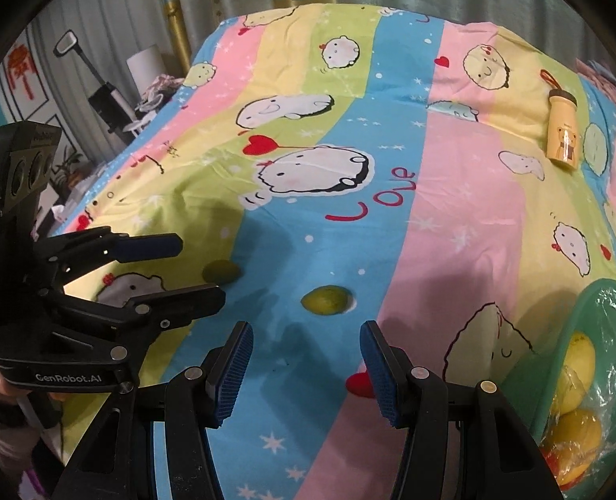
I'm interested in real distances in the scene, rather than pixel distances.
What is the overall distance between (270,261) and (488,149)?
12.19 inches

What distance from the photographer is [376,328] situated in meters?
0.104

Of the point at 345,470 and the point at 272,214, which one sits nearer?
the point at 345,470

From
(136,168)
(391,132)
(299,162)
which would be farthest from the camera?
(136,168)

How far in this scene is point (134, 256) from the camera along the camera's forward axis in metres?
0.146

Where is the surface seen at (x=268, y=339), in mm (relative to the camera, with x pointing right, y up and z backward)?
(-26, -58, -150)

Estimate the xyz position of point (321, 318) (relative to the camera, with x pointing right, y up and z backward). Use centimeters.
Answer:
(0.9, -4.4, -15.2)

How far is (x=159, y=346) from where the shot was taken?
152 millimetres

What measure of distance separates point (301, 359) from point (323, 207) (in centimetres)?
10.5

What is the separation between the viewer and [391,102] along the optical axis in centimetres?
34.3

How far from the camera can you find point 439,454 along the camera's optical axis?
0.038m

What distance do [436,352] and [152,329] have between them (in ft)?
0.473

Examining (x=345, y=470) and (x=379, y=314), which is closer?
(x=345, y=470)

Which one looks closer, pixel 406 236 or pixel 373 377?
pixel 373 377

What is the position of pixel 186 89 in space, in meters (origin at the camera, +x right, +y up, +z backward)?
(-0.281, 0.381, -0.432)

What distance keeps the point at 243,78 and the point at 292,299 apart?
506 millimetres

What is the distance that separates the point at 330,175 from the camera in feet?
0.684

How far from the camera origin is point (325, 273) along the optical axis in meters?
0.163

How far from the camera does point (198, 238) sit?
0.197 metres

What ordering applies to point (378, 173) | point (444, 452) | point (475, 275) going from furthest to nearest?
point (378, 173), point (475, 275), point (444, 452)

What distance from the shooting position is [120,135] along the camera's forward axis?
0.940 metres

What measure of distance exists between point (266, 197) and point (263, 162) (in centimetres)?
7.8

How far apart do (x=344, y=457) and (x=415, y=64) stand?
0.522 metres
